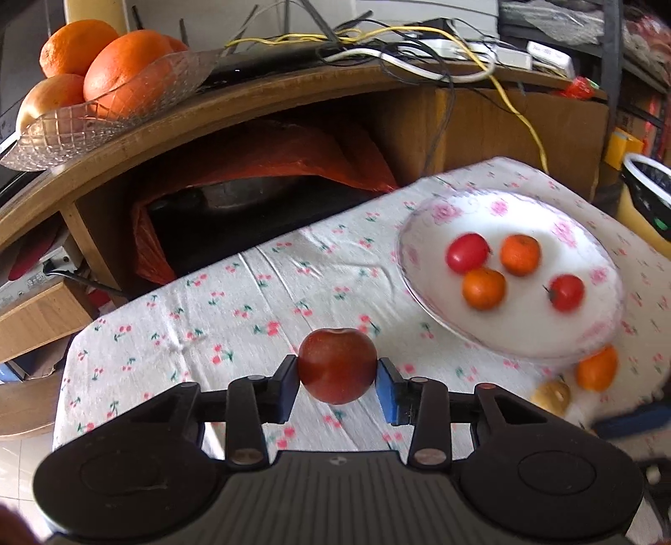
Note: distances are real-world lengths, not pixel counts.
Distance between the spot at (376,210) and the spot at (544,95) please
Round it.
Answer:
0.33 m
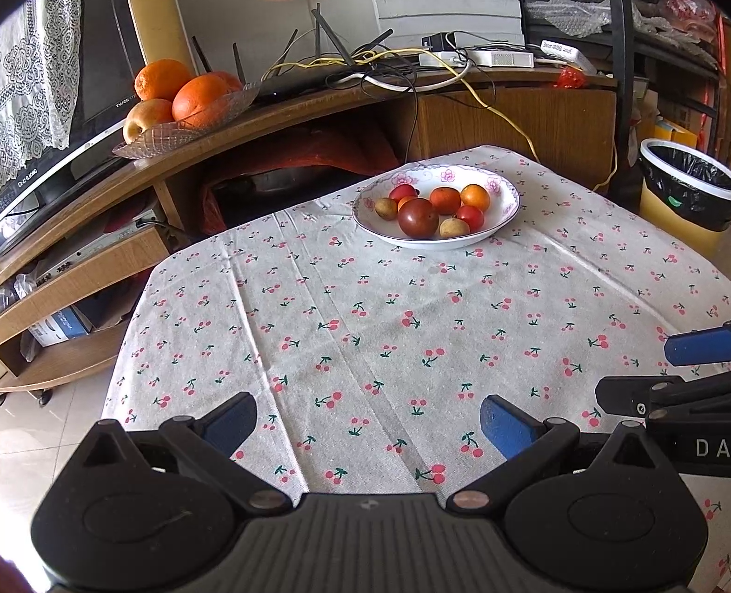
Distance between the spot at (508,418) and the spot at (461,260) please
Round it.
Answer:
0.23 m
